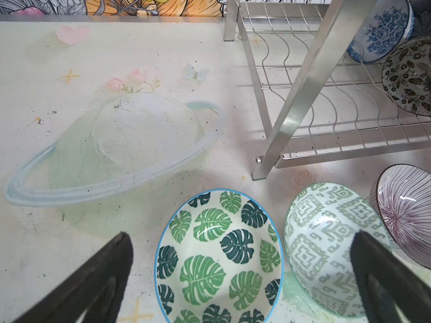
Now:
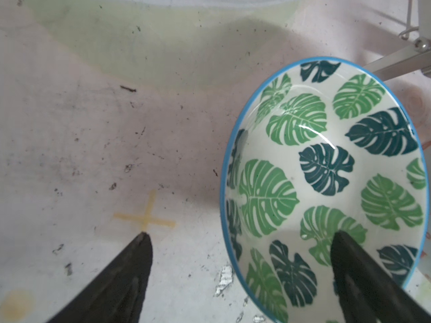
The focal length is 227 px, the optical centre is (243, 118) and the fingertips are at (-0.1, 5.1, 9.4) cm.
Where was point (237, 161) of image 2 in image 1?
[173, 264]
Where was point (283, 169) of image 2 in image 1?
[211, 256]
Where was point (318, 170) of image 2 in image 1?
[235, 249]
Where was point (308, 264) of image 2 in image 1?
[230, 313]
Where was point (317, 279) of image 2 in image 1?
[231, 319]
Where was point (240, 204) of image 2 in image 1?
[181, 288]
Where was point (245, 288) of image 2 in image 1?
out of view
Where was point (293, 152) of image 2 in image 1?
[216, 243]
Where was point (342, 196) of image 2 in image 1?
[252, 260]
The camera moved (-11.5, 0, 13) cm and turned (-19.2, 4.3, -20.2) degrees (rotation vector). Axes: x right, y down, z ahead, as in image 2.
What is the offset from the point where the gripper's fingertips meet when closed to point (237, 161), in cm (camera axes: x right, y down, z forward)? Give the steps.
Same point in image 1: (173, 264)
Lens distortion: small
Corrected for the turn = (173, 264) rotated by (19.2, -4.3, 20.2) degrees = (134, 145)
Disparity in x = 134 − 237 = -103 px
Pixels from centre = 134 − 243 = -109 px
Depth = (focal length × move right − pixels from centre × move ahead) ÷ disparity = (227 × (-11.5) − (-109) × 13) ÷ (-103) = (-2610.5 − (-1417)) ÷ (-103) = -1193.5 ÷ (-103) = 11.6 cm
Right of the camera = (x − centre x) × depth ÷ focal length = (237 − 243) × 11.6 ÷ 227 = -0.3 cm
Down from the camera = (y − centre y) × depth ÷ focal length = (161 − 118) × 11.6 ÷ 227 = 2.2 cm
Offset = (right, down, depth) − fingertips = (-0.3, 2.2, 11.6) − (-0.1, 5.1, 9.4) = (-0.2, -2.9, 2.2) cm
Between the fingers? no
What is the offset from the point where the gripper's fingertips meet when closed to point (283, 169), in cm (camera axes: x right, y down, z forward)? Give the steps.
Same point in image 1: (211, 256)
Lens distortion: small
Corrected for the turn = (211, 256) rotated by (19.2, -4.3, 20.2) degrees = (170, 150)
Disparity in x = 170 − 283 = -113 px
Pixels from centre = 170 − 243 = -73 px
Depth = (focal length × move right − pixels from centre × move ahead) ÷ disparity = (227 × (-11.5) − (-73) × 13) ÷ (-113) = (-2610.5 − (-949)) ÷ (-113) = -1661.5 ÷ (-113) = 14.7 cm
Right of the camera ≈ 2.6 cm
Down from the camera ≈ 3.1 cm
Offset = (right, down, depth) − fingertips = (2.6, 3.1, 14.7) − (-0.1, 5.1, 9.4) = (2.7, -2.0, 5.3) cm
Between the fingers? no
